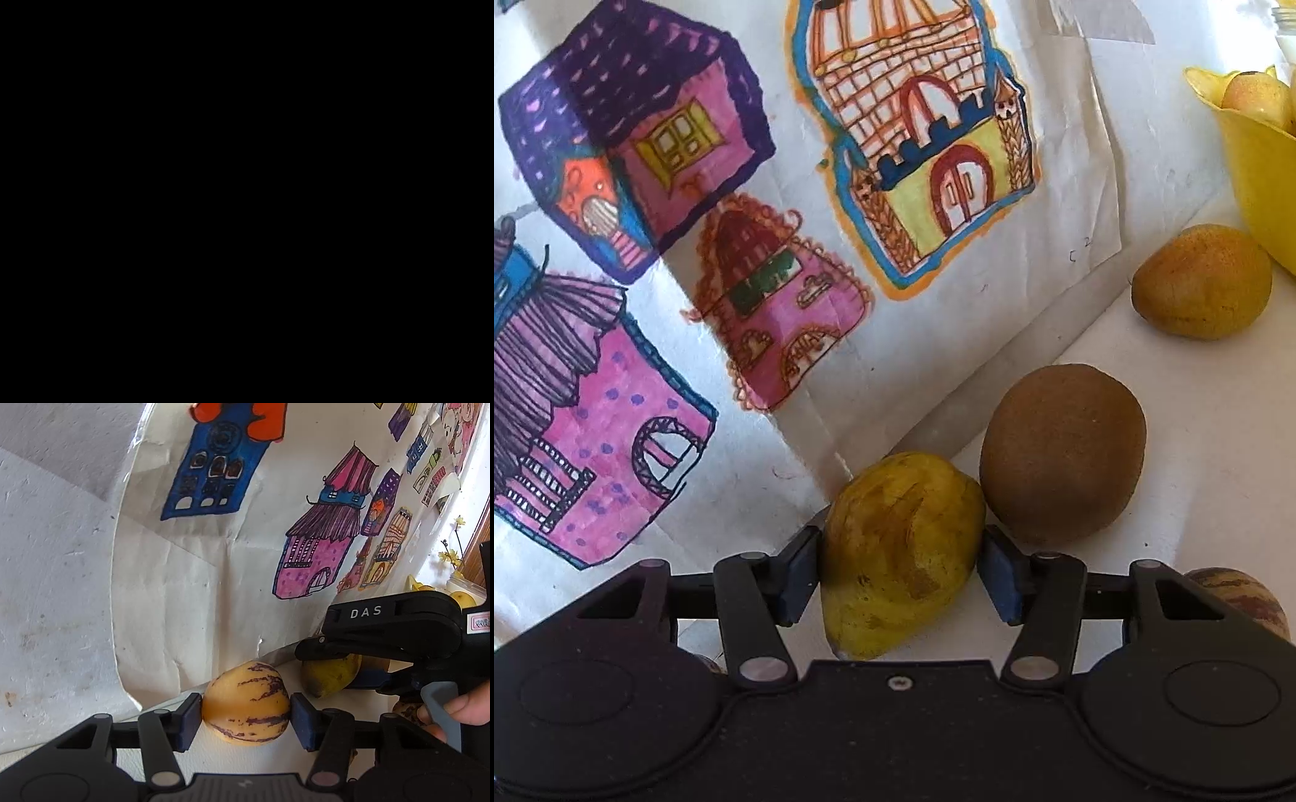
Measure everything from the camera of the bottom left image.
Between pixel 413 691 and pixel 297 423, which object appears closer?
pixel 297 423

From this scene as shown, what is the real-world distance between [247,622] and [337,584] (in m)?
0.10

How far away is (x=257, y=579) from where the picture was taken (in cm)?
14.8

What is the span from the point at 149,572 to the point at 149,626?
22mm

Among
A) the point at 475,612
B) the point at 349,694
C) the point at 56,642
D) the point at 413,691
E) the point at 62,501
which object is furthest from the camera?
the point at 349,694

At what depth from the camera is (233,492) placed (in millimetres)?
109

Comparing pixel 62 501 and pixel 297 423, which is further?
pixel 297 423

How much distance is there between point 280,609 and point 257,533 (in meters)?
0.06

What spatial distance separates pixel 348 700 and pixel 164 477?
240 millimetres

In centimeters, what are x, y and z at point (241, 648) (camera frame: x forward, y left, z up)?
(15.7, 0.2, -2.7)

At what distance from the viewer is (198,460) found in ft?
0.30

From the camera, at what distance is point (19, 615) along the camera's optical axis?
75mm

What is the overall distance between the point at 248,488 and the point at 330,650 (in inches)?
5.18

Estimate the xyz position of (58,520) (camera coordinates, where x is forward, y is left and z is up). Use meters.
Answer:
(0.071, 0.061, 0.029)

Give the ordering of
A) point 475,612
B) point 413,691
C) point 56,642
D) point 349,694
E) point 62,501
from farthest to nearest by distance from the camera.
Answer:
1. point 349,694
2. point 413,691
3. point 475,612
4. point 56,642
5. point 62,501

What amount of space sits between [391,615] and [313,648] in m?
0.09

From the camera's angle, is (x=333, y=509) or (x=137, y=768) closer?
(x=137, y=768)

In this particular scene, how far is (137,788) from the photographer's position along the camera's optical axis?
0.05m

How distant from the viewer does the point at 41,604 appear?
0.08 m

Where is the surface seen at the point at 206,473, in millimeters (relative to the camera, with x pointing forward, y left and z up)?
(96, 15, 50)

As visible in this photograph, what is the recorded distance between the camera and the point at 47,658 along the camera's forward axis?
9.2cm

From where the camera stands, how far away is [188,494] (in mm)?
97

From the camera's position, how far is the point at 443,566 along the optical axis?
410mm
